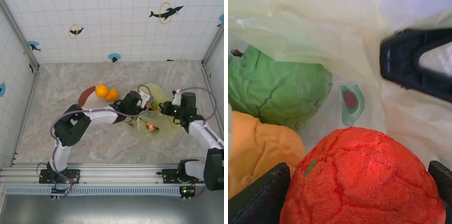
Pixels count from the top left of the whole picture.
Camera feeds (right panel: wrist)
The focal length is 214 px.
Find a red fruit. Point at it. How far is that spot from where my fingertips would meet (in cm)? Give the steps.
Where the fingertips would meet: at (358, 173), depth ≈ 9.6 cm
Red fruit: at (361, 181), depth ≈ 7.3 cm
Forward = object depth - fingertip depth = 7.3 - 9.6 = -2.3 cm
Right of the fingertips ≈ 0.1 cm
Down from the fingertips ≈ -0.5 cm
Total distance = √(forward² + right² + down²) = √((-2.3)² + 0.1² + (-0.5)²) = 2.4 cm
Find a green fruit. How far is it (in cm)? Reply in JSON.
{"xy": [277, 90], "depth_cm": 12.4}
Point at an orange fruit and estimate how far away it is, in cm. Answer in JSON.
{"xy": [258, 148], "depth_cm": 10.6}
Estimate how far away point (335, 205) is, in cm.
7.0
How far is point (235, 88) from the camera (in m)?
0.12
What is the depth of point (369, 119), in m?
0.22
